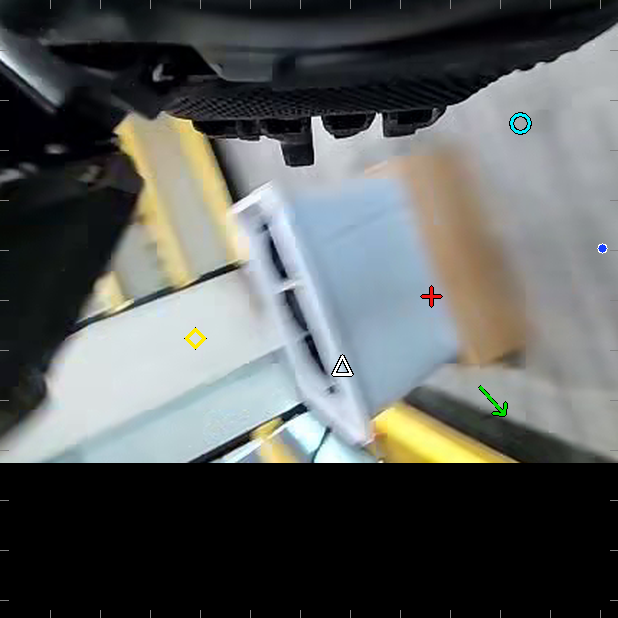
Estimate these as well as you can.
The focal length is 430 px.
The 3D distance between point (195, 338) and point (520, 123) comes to 93.7 inches.
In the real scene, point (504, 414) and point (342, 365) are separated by 23.5 inches, point to point.
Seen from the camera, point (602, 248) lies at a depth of 29.1 inches.
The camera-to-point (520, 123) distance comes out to 31.2 inches.
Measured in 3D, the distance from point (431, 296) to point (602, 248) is 11.9 inches.
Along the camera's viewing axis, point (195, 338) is 107.3 inches out.
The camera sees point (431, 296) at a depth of 35.4 inches.
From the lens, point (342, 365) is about 31.3 inches away.
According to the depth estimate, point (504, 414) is 44.8 inches from the camera.
